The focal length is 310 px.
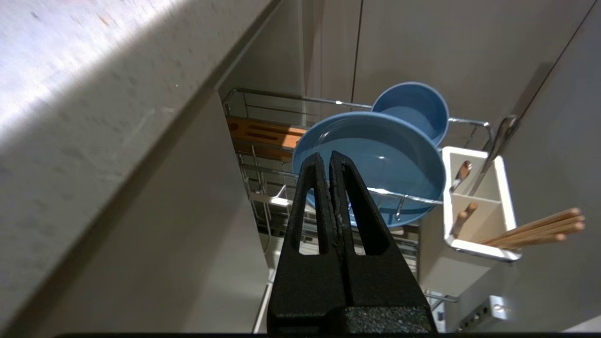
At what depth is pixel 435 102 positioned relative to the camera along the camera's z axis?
0.480 m

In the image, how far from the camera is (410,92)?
0.490 meters

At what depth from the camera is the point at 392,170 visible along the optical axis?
0.440 m

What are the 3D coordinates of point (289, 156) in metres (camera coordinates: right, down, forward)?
(-0.015, -0.024, 0.488)

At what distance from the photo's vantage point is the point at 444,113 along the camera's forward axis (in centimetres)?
46.9

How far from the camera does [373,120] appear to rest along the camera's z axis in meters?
0.399

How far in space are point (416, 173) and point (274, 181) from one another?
0.765ft

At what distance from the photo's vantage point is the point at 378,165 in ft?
1.454

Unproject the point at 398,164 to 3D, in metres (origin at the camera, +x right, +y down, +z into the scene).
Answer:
(0.140, -0.010, 0.433)

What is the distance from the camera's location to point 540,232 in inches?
12.08

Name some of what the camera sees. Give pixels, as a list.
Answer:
- silver metal spoon (499, 141)

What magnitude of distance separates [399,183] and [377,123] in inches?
3.93

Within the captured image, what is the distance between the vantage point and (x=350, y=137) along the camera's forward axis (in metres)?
0.431

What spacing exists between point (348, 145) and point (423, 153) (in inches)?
3.96
